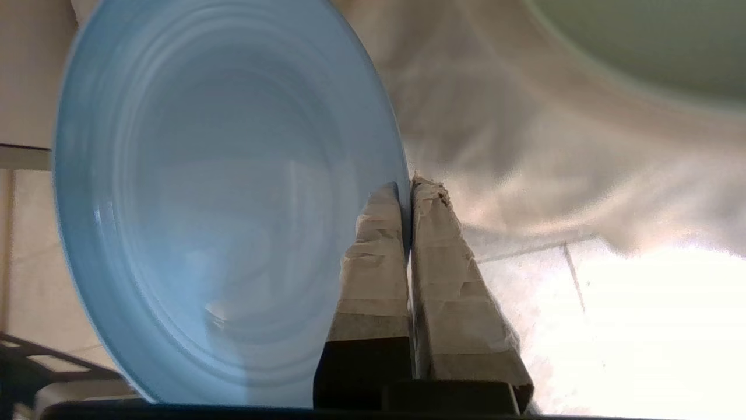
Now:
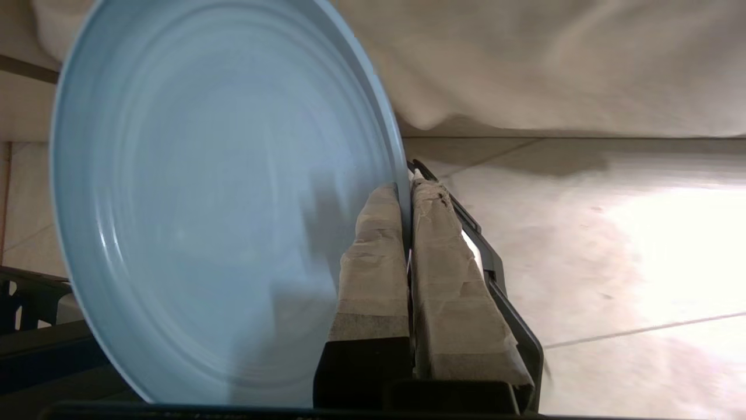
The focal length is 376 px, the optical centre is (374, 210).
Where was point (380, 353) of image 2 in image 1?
on the gripper
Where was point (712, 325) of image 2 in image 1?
out of view
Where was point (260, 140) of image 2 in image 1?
out of view
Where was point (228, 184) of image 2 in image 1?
out of view
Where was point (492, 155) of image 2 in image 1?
hidden
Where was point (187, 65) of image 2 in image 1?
out of view
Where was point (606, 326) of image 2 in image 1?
out of view
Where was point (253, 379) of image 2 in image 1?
out of view
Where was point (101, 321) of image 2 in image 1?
moved
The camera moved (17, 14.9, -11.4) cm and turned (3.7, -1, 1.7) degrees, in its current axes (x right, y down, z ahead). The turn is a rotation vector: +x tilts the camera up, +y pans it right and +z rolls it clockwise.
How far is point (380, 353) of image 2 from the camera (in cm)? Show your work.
Same point in image 1: it moves with the camera, so can't triangulate
Estimated depth ≈ 7.4 cm
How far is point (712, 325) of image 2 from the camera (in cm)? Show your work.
Same point in image 1: out of view, so can't triangulate
Estimated depth ≈ 52.2 cm
